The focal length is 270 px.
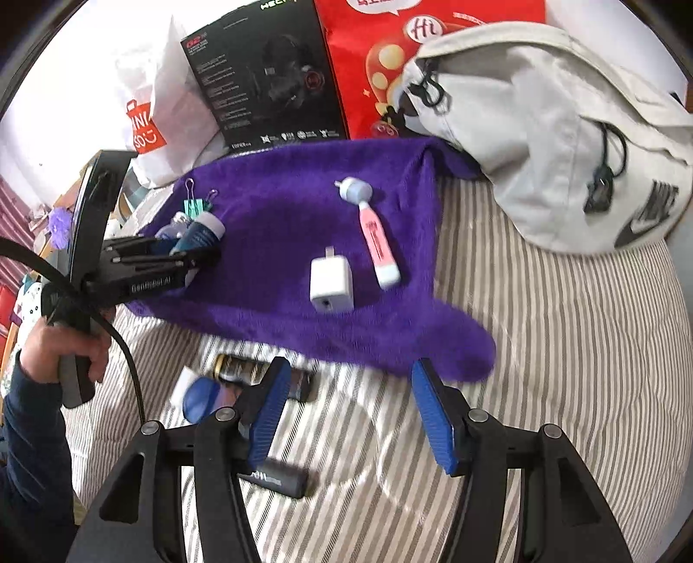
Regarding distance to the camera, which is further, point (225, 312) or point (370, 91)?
point (370, 91)

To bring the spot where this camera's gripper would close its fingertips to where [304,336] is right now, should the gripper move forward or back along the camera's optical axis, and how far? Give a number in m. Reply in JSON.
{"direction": "forward", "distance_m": 0.023}

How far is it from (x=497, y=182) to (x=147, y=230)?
39.0 cm

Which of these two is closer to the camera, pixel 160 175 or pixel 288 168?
pixel 288 168

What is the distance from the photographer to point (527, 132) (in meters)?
0.125

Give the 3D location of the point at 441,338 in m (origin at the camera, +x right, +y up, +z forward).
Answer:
(0.048, -0.024, 0.137)

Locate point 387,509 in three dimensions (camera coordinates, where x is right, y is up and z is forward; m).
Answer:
(0.021, -0.129, 0.119)

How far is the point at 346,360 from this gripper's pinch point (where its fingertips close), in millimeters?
35

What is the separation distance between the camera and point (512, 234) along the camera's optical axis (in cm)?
19.9

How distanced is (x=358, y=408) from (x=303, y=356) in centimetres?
5.3

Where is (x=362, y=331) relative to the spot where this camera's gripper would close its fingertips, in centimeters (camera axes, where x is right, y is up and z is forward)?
(0.5, 1.6, 1.2)

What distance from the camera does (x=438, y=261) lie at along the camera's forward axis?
0.199 meters

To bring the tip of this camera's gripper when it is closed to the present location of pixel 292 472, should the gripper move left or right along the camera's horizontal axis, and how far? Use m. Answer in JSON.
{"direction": "left", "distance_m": 0.037}

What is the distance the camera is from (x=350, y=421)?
0.500 feet

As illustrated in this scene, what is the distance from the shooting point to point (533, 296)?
0.169 metres

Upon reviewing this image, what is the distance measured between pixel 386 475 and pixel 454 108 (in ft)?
0.820

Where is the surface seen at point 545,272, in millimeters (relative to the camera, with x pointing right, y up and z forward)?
(158, 18, 176)

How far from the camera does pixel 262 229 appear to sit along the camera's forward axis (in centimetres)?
24.8

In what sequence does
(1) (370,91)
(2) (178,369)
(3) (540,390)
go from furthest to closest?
(1) (370,91) → (2) (178,369) → (3) (540,390)

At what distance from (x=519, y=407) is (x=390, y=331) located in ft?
0.331

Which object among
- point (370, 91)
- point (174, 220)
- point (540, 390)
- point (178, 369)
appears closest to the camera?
point (540, 390)

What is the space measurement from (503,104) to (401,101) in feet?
0.417

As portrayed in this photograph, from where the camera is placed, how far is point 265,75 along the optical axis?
0.238 m

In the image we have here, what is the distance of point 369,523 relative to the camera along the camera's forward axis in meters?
0.115

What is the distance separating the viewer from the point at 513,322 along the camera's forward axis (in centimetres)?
16.3
